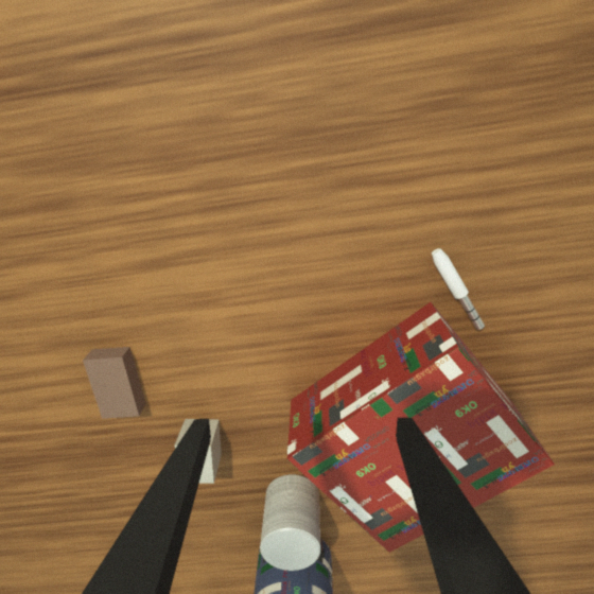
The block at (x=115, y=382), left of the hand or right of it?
Pretty sure it's left.

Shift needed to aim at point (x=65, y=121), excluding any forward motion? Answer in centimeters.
Roughly 14.2 centimeters left and 9.0 centimeters up.

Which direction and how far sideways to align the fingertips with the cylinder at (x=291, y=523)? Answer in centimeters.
Estimate: 0.7 centimeters left.

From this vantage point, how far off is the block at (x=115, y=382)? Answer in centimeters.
The camera is 32.2 centimeters from the block at (x=115, y=382).

